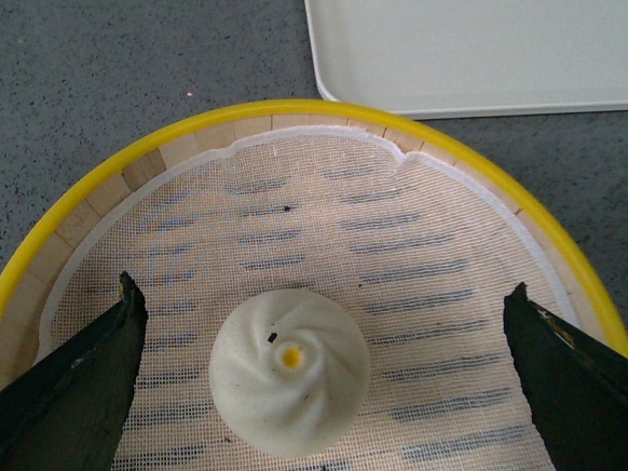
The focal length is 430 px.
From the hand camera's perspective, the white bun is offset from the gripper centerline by 1.6 in down.
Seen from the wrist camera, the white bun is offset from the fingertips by 0.3 in left.
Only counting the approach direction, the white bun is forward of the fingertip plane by 0.6 in.
